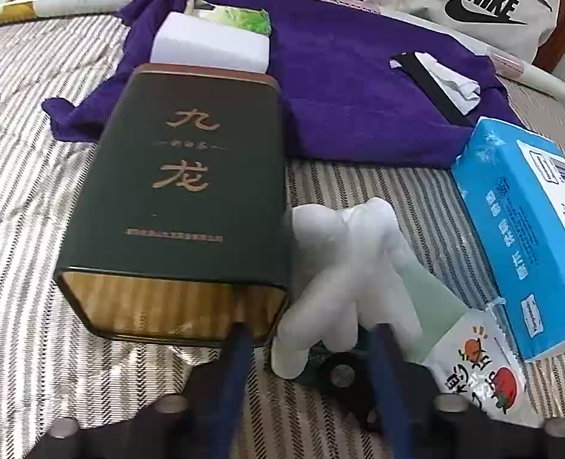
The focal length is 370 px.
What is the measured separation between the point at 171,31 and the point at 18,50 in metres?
0.190

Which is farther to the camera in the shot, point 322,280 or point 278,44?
point 278,44

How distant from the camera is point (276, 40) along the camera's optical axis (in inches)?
12.66

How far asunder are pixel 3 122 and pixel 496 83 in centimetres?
43.6

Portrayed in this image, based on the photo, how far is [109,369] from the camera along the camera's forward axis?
0.458 ft

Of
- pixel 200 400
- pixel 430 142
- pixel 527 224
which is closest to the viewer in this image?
pixel 200 400

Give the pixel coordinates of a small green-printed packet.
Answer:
(238, 16)

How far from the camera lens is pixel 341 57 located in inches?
12.92

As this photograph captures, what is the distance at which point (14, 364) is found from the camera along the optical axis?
12.8 centimetres

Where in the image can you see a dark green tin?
(184, 194)

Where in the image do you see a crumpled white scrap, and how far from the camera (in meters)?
[443, 80], 0.321 meters

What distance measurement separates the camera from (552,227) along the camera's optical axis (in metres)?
0.166

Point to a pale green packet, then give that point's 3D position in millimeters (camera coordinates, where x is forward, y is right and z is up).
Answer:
(428, 303), at (162, 68, -35)

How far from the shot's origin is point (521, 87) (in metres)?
0.450

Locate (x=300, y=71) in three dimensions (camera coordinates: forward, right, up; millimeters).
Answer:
(296, 14, 135)

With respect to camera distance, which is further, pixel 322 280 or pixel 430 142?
pixel 430 142

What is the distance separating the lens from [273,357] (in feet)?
0.469

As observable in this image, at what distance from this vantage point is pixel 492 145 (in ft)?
0.691

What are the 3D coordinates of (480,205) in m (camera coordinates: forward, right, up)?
(0.226, 0.133, 0.017)

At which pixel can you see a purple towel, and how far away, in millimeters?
(347, 92), 289 millimeters

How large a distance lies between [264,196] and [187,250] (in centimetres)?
3.5

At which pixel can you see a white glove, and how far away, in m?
(347,279), 0.125 m

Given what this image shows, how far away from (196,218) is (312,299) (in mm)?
46
